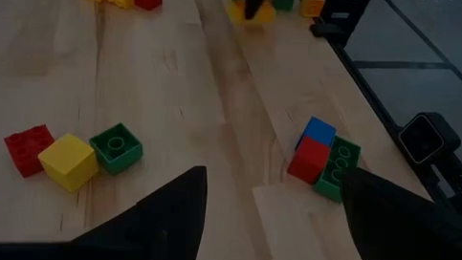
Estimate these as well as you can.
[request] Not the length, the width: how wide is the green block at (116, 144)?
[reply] 0.035 m
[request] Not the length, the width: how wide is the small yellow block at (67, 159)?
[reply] 0.038 m
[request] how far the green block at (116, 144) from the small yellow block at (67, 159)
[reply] 0.043 m
